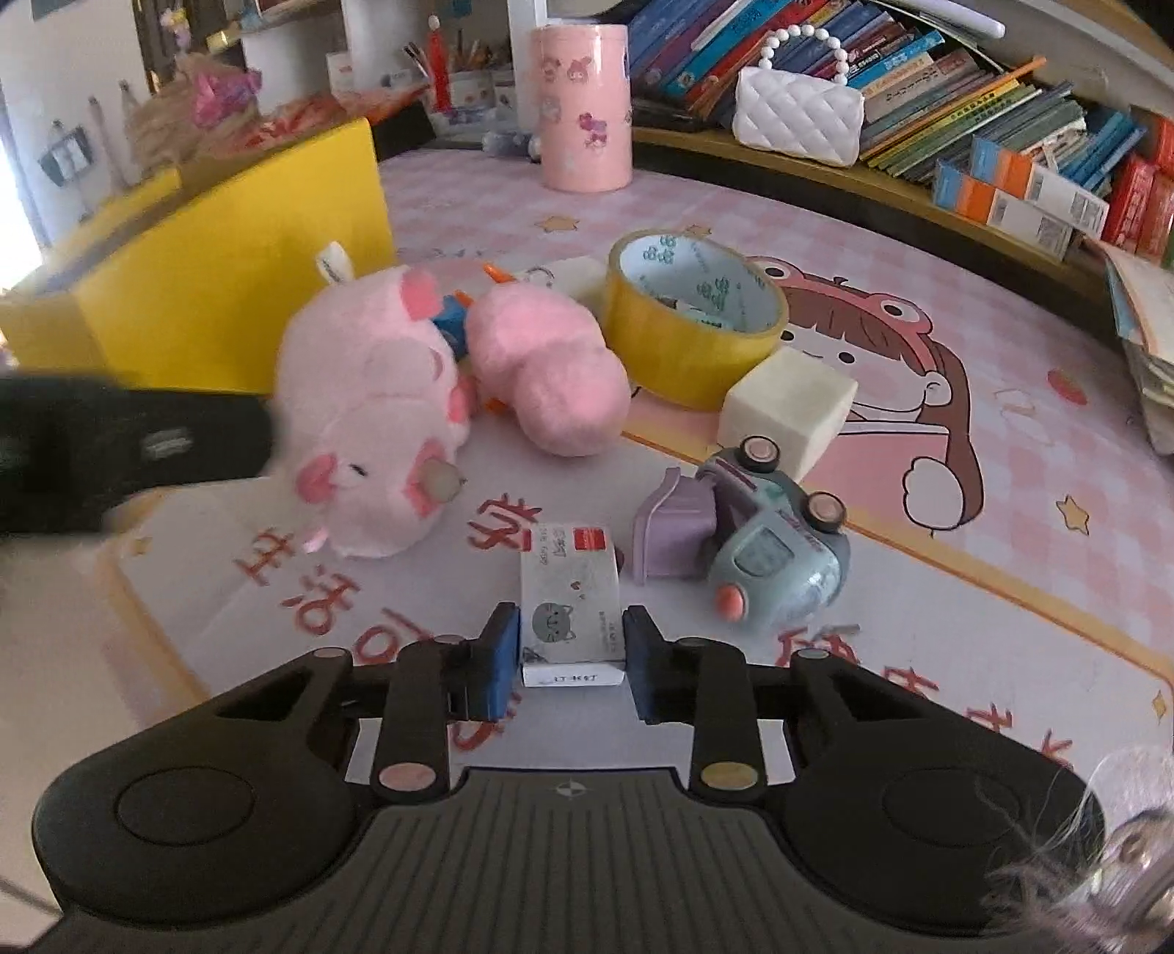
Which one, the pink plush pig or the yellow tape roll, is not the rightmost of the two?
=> the pink plush pig
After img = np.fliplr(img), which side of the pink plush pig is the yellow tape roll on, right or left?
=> left
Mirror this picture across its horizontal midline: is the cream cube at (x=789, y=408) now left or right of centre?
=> right
